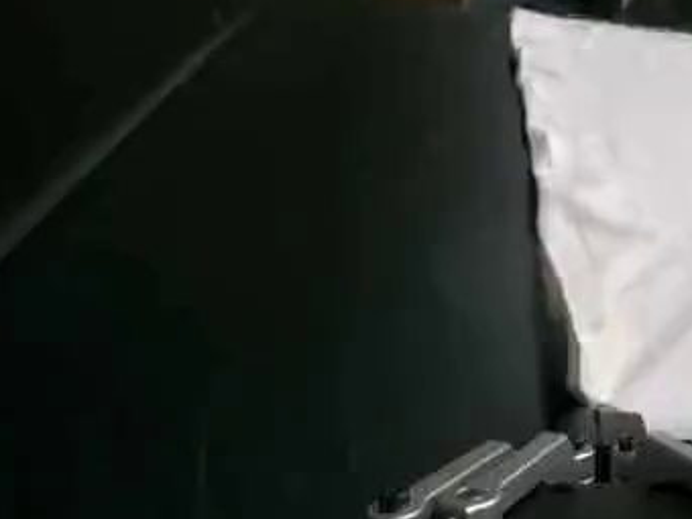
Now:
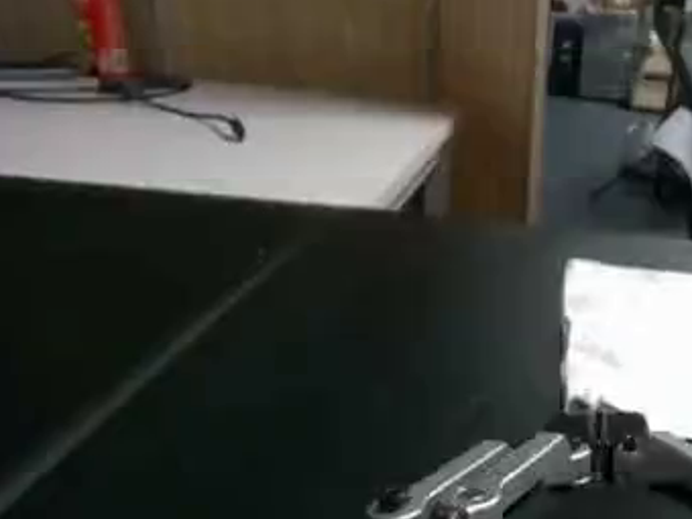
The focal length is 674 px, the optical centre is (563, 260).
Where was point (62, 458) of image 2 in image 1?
[94, 162]
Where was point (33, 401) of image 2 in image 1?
[47, 123]
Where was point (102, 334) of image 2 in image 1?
[87, 76]
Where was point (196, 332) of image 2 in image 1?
[176, 77]
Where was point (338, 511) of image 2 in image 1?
[341, 199]
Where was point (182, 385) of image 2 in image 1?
[179, 115]
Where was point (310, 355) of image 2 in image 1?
[288, 97]
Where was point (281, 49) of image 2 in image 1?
out of view
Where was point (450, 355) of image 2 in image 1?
[413, 100]
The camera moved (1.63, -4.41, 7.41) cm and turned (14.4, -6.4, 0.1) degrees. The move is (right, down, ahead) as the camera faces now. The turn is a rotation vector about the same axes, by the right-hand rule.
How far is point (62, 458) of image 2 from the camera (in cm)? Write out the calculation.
Match in image 1: (94, 162)
Lens distortion: small
With the camera's turn undone = (94, 162) rotated by (-14.4, 6.4, -0.1) degrees = (200, 334)
Shift in x = 200 - 62 = 138 px
Pixels from centre = 200 - 563 = -363 px
Depth = (focal length * move right - pixels from centre * move ahead) / shift = (674 * 1.63 - (-363) * 7.41) / 138 = (1098.62 - (-2689.83)) / 138 = 3788.45 / 138 = 27.5 cm
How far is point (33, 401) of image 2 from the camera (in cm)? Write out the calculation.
Match in image 1: (47, 123)
Lens distortion: small
With the camera's turn undone = (47, 123) rotated by (-14.4, 6.4, -0.1) degrees = (165, 299)
Shift in x = 165 - 33 = 132 px
Pixels from centre = 165 - 563 = -398 px
Depth = (focal length * move right - pixels from centre * move ahead) / shift = (674 * 1.63 - (-398) * 7.41) / 132 = (1098.62 - (-2949.18)) / 132 = 4047.8 / 132 = 30.7 cm
